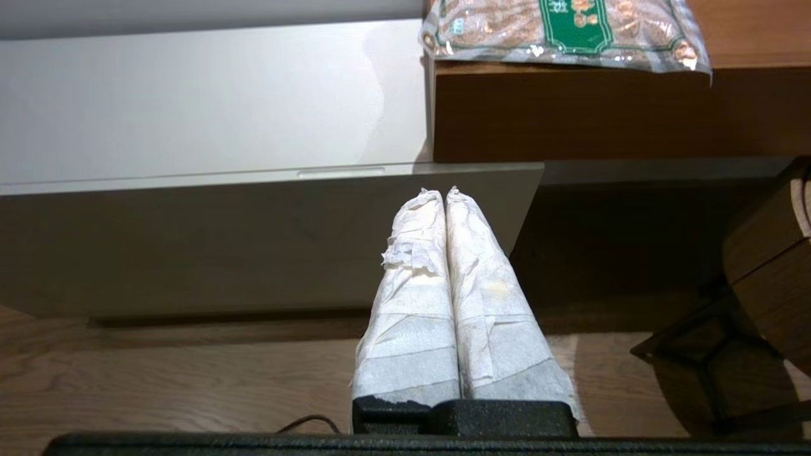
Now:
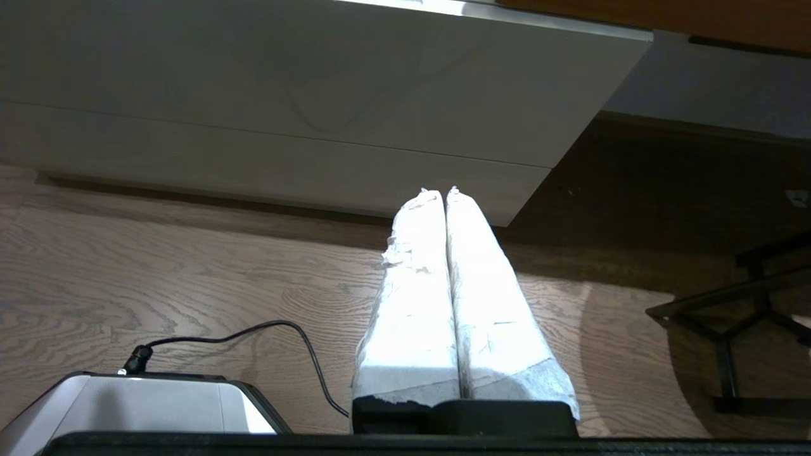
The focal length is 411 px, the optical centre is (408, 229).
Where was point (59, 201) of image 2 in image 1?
[107, 341]
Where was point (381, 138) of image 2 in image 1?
[373, 252]
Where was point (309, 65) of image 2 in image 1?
[313, 216]
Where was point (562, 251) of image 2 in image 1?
[546, 310]
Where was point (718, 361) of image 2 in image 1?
[705, 386]
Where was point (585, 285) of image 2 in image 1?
[572, 337]
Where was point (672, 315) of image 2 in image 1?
[654, 351]
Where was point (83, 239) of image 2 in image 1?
[131, 371]
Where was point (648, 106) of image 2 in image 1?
[591, 175]
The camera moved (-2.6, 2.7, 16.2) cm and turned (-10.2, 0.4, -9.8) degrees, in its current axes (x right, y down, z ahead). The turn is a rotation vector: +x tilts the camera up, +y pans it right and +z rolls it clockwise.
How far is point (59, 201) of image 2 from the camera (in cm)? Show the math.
In image 1: (107, 341)
Lens distortion: small
With the camera's turn undone = (107, 341) rotated by (10.2, -0.4, 9.8) degrees = (101, 214)
Disparity in x = 101 - 59 = 42 px
Pixels from centre = 101 - 408 = -307 px
Depth = (focal length * move right - pixels from centre * move ahead) / disparity = (411 * (-2.6) - (-307) * 16.2) / 42 = (-1068.6 - (-4973.4)) / 42 = 3904.8 / 42 = 93.0 cm
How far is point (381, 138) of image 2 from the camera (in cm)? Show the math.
In image 1: (373, 252)
Lens distortion: small
With the camera's turn undone = (373, 252) rotated by (10.2, -0.4, 9.8) degrees = (373, 172)
Disparity in y = 172 - 138 = 34 px
Pixels from centre = 172 - 229 = -57 px
Depth = (focal length * move down - pixels from centre * move ahead) / disparity = (411 * 2.7 - (-57) * 16.2) / 34 = (1109.7 - (-923.4)) / 34 = 2033.1 / 34 = 59.8 cm
